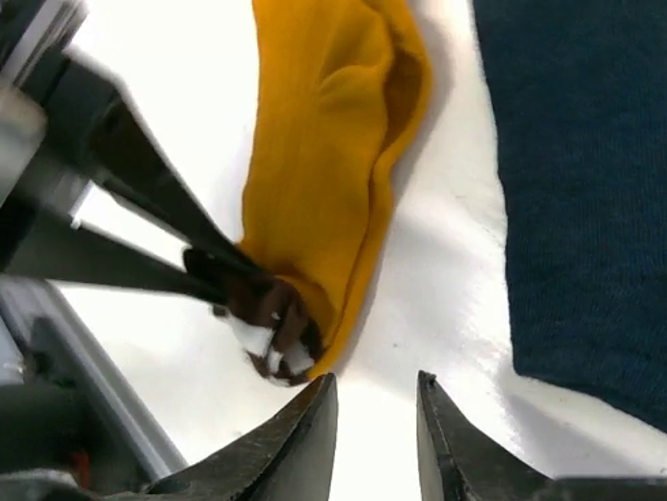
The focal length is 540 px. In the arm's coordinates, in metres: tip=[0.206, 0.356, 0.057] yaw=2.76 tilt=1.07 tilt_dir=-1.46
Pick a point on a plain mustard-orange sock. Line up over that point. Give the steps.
Plain mustard-orange sock: pixel (345, 71)
Spot straight below the gripper: (467, 378)
Gap right in the picture ≈ -0.048 m
Gap up in the picture ≈ 0.117 m
Picture right, in the arm's axes = (cos(yaw), sin(yaw)) = (cos(2.76), sin(2.76)) = (-0.928, 0.372)
Picture up, in the arm's axes = (-sin(yaw), cos(yaw)) = (-0.372, -0.928)
Move = gap right · picture right + gap up · picture up = -0.048 · (-0.928, 0.372) + 0.117 · (-0.372, -0.928) = (0.001, -0.126) m
Goal = tip + move = (0.206, 0.356) + (0.001, -0.126) = (0.207, 0.230) m
Length of the move = √(0.001² + (-0.126)²) = 0.126 m
Already lined up (within 0.02 m)? 0.126 ≥ 0.02, so no
